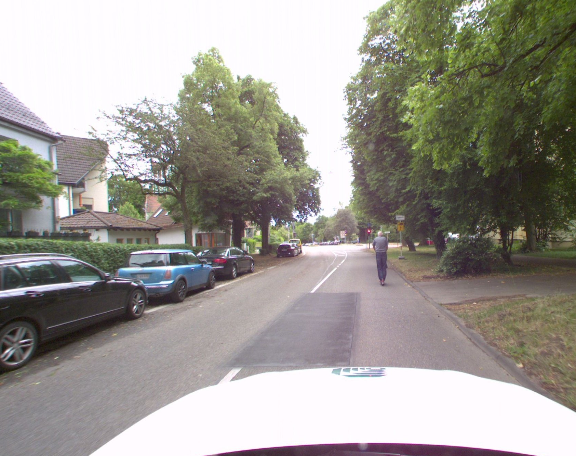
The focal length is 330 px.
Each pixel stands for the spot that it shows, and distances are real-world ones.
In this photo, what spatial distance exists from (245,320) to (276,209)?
18.1m

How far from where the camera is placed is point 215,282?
12.4 m

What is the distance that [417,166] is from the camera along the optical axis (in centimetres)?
1295

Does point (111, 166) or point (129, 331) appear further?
point (111, 166)

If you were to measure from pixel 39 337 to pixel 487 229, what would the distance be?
13.1 meters

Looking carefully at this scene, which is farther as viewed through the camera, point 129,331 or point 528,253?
point 528,253

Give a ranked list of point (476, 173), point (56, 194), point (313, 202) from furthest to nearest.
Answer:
1. point (313, 202)
2. point (56, 194)
3. point (476, 173)

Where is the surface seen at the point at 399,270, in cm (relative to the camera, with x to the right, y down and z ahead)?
(539, 202, 1511)

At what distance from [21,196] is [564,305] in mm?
19146

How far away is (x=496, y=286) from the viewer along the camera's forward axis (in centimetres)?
880

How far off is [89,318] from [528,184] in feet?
51.0

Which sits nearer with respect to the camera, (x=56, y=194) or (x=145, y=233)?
(x=56, y=194)

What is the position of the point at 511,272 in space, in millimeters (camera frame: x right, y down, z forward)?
(8149, 1590, 10741)

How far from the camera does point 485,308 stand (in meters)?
5.95

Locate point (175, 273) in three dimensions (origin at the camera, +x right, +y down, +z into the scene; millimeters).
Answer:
(-2835, 1179, 9433)

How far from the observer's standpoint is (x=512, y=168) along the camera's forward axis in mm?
10270

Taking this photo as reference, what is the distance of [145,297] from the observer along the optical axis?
8130 millimetres

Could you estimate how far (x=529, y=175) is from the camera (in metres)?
10.8

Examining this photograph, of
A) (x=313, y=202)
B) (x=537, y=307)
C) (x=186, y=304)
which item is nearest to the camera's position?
(x=537, y=307)

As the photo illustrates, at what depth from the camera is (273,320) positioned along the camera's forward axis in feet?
22.0

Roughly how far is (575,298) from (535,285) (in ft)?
9.99

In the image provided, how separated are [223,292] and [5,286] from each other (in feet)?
20.9

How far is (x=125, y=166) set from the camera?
17032 millimetres
